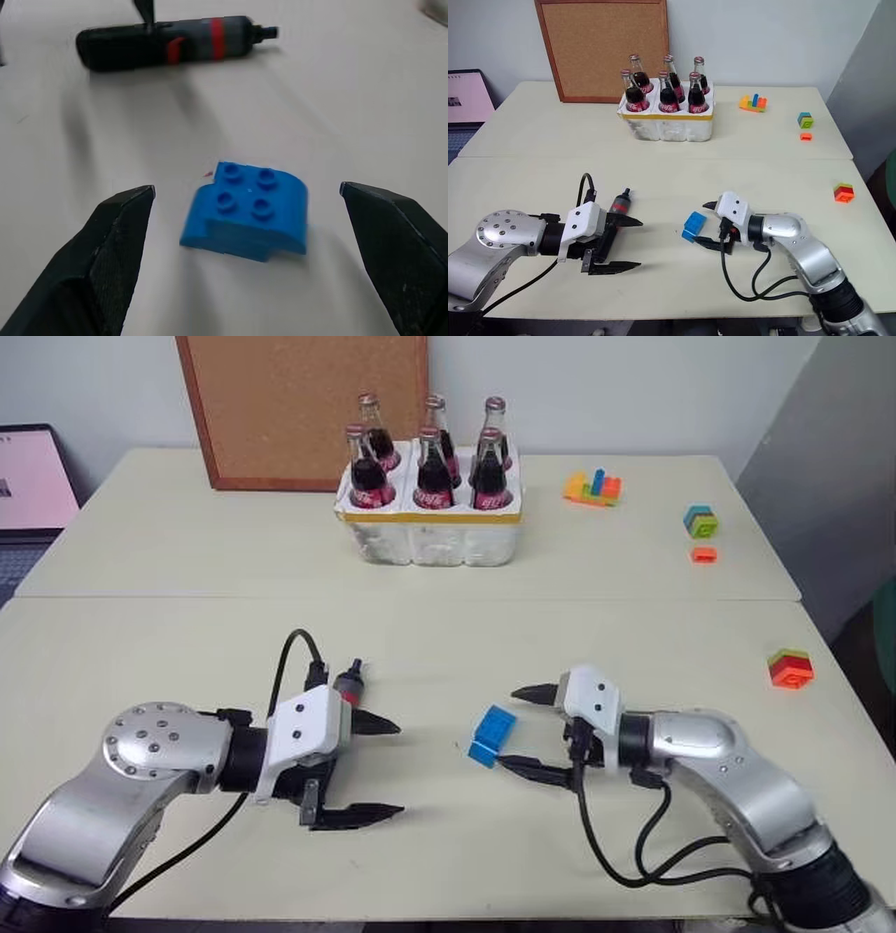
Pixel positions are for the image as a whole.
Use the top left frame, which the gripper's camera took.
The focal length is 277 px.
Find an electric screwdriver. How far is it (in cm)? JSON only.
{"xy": [174, 43], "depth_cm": 23.0}
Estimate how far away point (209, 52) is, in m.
0.240
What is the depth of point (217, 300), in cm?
12.4
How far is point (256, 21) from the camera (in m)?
0.295
